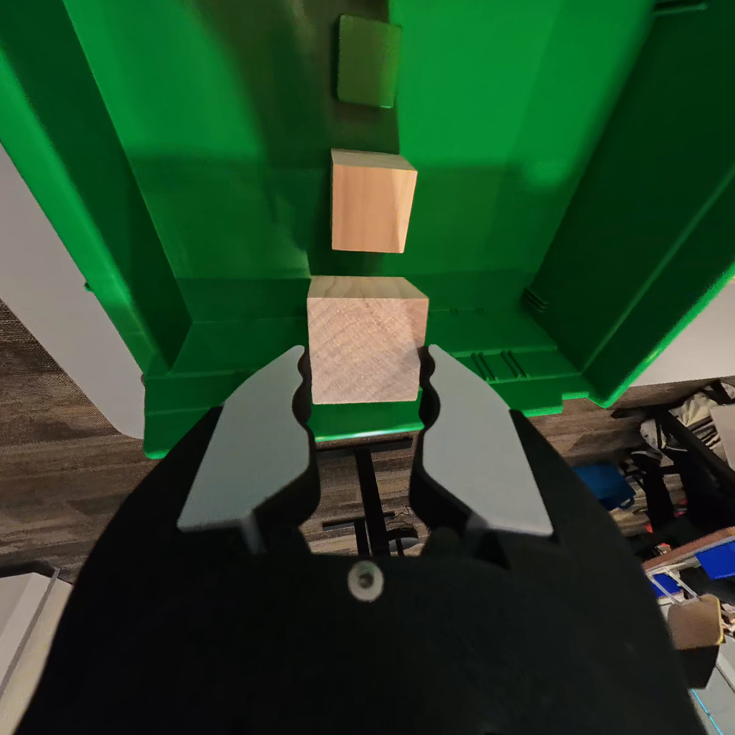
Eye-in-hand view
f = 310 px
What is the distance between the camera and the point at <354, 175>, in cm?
14.0
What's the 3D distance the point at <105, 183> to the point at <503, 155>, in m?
0.206
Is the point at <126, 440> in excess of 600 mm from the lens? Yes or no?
yes
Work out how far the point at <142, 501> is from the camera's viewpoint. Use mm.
66
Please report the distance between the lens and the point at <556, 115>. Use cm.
17.1
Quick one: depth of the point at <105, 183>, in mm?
139
